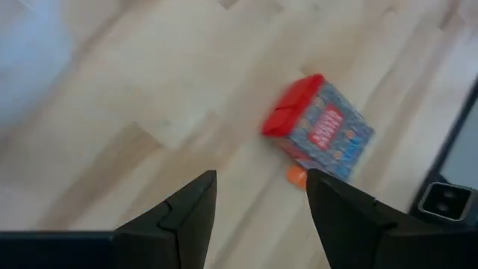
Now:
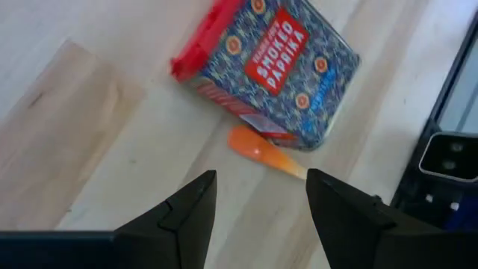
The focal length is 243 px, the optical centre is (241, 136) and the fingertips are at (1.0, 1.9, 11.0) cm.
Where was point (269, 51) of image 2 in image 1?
[321, 126]
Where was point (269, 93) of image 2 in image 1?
[320, 149]
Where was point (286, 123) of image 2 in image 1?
[327, 167]
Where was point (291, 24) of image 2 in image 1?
[335, 111]
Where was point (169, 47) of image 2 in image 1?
[258, 115]
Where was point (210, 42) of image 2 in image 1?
[291, 121]
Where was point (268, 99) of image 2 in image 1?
[319, 153]
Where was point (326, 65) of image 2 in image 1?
[353, 135]
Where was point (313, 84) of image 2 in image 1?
[345, 146]
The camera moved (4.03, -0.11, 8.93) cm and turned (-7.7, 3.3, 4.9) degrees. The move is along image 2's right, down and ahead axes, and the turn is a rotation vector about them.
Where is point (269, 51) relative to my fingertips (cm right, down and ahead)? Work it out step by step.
In image 1: (321, 126)
Lens distortion: small
Without the rotation = (321, 126) rotated by (7.7, -3.3, -4.9) degrees = (304, 87)
Shift in y = 87 − 51 = 36 px
Pixels from centre = 87 − 136 = -49 px
Depth = (focal length × move down − pixels from centre × move ahead) / shift = (243 × (-0.11) − (-49) × 8.93) / 36 = (-26.73 − (-437.57)) / 36 = 410.84 / 36 = 11.4 cm
Right of the camera = (x − centre x) × depth / focal length = (269 − 241) × 11.4 / 243 = 1.3 cm
Down from the camera = (y − centre y) × depth / focal length = (51 − 136) × 11.4 / 243 = -4.0 cm
From the fingertips = (right, down, depth) − fingertips = (1.3, -4.0, 11.4) − (1.0, 1.9, 11.0) = (0.3, -5.9, 0.4) cm
Between the fingers? no
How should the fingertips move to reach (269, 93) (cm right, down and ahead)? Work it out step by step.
In image 1: (320, 149)
Lens distortion: small
Without the rotation = (320, 149) rotated by (7.7, -3.3, -4.9) degrees = (304, 110)
Shift in x = 304 − 269 = 35 px
Pixels from centre = 304 − 241 = 63 px
Depth = (focal length × move right − pixels from centre × move ahead) / shift = (243 × 4.03 − 63 × 8.93) / 35 = (979.29 − 562.59) / 35 = 416.7 / 35 = 11.9 cm
Right of the camera = (x − centre x) × depth / focal length = (269 − 241) × 11.9 / 243 = 1.4 cm
Down from the camera = (y − centre y) × depth / focal length = (93 − 136) × 11.9 / 243 = -2.1 cm
From the fingertips = (right, down, depth) − fingertips = (1.4, -2.1, 11.9) − (1.0, 1.9, 11.0) = (0.4, -4.0, 0.9) cm
Between the fingers? no
